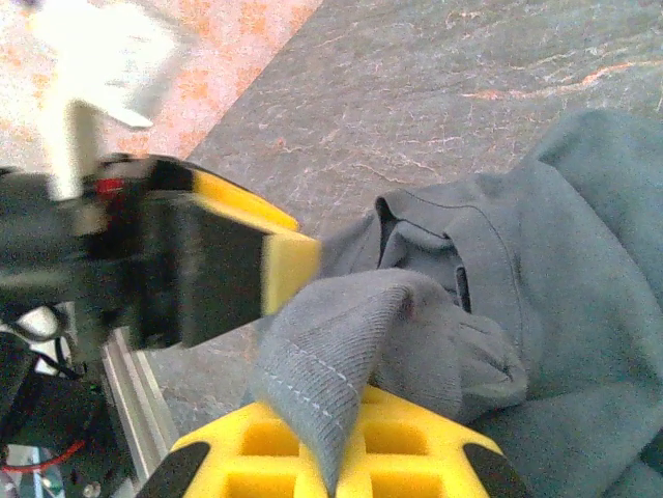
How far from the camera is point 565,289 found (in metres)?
0.199

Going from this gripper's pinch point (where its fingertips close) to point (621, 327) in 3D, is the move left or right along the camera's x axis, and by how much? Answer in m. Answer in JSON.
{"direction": "right", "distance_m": 0.124}

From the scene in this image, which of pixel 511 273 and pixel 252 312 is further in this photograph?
pixel 511 273

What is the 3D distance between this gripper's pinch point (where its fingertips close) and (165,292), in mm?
94

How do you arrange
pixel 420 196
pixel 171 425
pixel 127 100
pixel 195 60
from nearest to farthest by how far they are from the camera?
pixel 127 100, pixel 420 196, pixel 171 425, pixel 195 60

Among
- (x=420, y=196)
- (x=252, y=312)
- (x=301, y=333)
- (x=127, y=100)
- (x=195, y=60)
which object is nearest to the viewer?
(x=301, y=333)

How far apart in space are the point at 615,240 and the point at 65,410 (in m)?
0.448

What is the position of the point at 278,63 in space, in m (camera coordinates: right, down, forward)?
(-0.084, -0.265, 0.589)

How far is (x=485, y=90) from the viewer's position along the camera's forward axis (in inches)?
13.77

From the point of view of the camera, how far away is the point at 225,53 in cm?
64.4

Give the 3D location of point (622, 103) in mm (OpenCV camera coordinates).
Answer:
(198, -98, 277)

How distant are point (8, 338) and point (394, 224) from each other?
13.25 inches

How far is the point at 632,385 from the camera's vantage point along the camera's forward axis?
16.4cm

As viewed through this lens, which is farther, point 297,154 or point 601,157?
point 297,154

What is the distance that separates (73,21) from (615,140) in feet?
0.811

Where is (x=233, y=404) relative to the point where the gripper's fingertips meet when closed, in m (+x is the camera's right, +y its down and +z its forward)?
(-0.083, 0.093, 0.233)

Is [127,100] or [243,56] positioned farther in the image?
[243,56]

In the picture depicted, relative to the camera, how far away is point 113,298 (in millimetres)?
143

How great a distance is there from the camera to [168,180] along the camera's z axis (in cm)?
20.5

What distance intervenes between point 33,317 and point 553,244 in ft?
0.824

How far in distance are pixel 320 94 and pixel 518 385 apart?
0.403 metres

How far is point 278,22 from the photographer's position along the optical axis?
67.1 cm

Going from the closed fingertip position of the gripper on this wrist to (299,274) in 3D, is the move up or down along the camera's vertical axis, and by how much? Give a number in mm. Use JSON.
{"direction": "up", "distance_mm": 23}

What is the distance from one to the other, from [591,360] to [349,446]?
0.546 feet

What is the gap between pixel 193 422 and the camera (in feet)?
1.113

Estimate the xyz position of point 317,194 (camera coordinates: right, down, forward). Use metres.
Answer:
(-0.018, -0.050, 0.399)

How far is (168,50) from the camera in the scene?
0.144 metres
